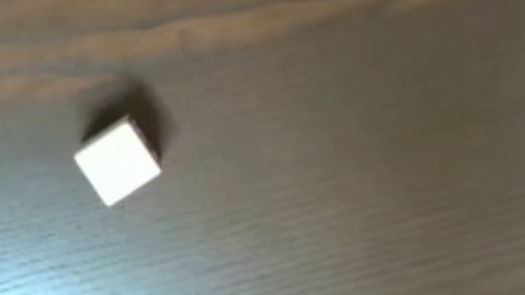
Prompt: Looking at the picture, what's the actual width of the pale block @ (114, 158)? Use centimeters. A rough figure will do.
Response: I'd say 3 centimeters.

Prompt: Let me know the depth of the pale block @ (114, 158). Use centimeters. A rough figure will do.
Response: Approximately 33 centimeters.

